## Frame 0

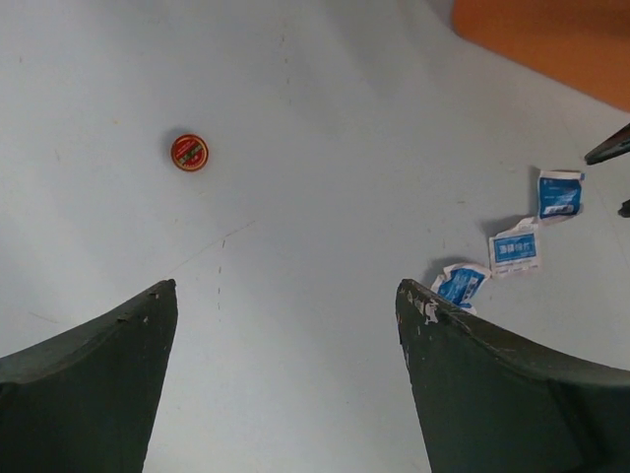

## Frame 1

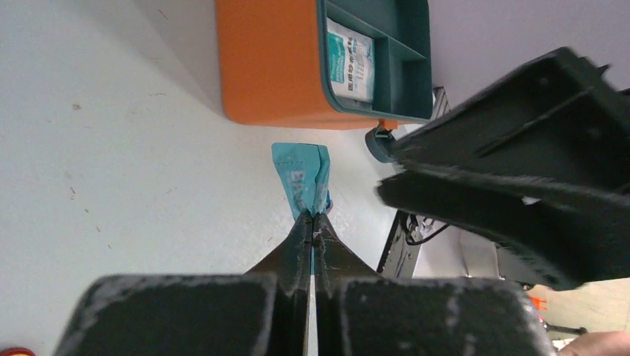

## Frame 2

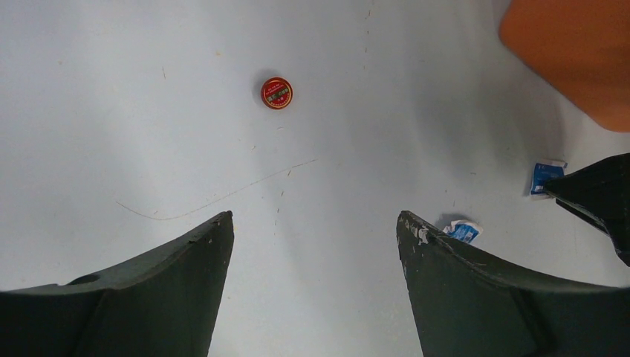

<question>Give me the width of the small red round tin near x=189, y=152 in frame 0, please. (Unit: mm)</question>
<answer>26</answer>
